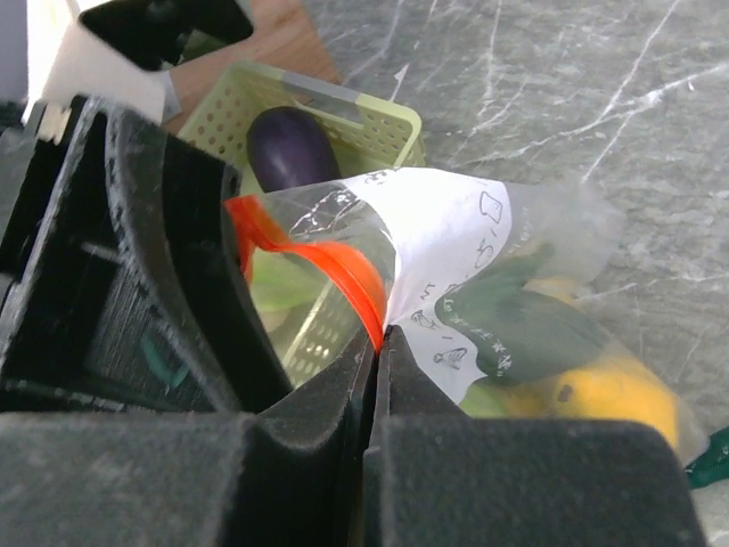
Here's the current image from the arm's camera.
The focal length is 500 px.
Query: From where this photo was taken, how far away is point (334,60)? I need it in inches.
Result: Around 20.8 in.
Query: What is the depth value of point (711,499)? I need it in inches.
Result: Looks like 11.9 in.
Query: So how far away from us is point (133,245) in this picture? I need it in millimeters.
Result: 130 mm.
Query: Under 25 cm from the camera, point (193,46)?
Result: yes
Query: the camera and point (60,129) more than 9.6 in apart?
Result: no
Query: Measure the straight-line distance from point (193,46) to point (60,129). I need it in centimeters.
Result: ~6.2 cm
